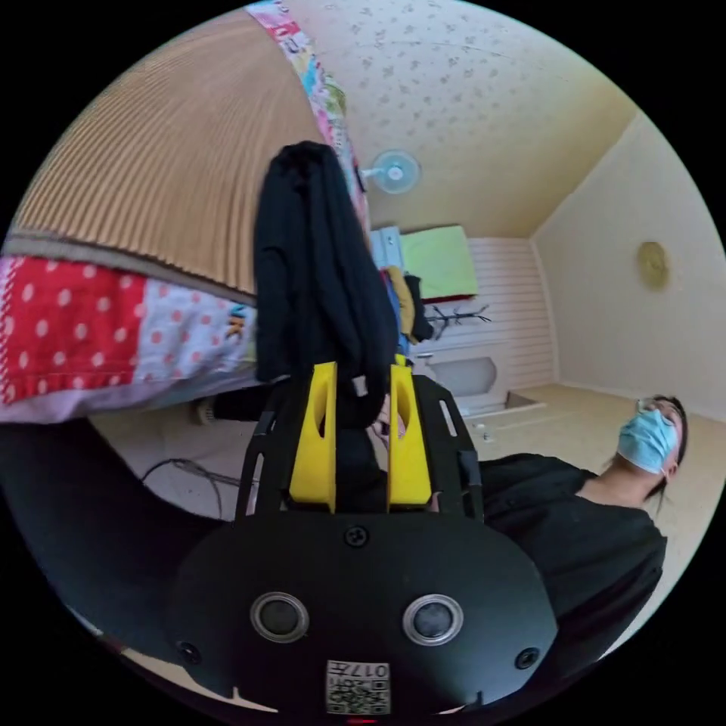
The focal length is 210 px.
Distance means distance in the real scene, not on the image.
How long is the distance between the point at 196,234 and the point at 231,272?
2.57 inches

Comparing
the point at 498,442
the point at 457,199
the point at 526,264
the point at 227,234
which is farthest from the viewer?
the point at 526,264

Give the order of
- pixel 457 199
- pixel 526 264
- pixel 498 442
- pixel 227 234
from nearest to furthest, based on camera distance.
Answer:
pixel 227 234 < pixel 498 442 < pixel 457 199 < pixel 526 264

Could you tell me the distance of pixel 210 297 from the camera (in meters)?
0.181

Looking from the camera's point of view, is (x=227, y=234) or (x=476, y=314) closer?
(x=227, y=234)

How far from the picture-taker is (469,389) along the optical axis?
2.505 meters

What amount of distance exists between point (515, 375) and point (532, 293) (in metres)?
1.164

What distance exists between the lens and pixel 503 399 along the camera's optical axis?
243.0 cm

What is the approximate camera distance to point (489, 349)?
7.873 feet

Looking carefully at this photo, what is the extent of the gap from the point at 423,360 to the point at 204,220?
2.529m

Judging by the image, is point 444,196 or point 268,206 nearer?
point 268,206

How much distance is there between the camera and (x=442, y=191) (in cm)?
153.7

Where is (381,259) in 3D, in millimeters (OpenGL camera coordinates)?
(150, 1192, -2131)

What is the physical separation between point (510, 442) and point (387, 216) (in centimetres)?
234.9

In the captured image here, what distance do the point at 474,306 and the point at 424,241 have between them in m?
1.002

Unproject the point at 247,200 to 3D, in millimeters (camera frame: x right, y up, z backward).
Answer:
(-170, 240, -216)

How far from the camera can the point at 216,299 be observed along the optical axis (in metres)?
0.189

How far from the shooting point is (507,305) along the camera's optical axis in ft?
7.741

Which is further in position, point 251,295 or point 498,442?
point 498,442

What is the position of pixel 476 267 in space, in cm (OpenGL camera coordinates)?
(141.6, 133.0, -236.9)

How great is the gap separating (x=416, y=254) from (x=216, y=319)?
8.111ft

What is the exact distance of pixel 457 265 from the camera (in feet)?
7.017

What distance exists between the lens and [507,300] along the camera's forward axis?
7.721 ft
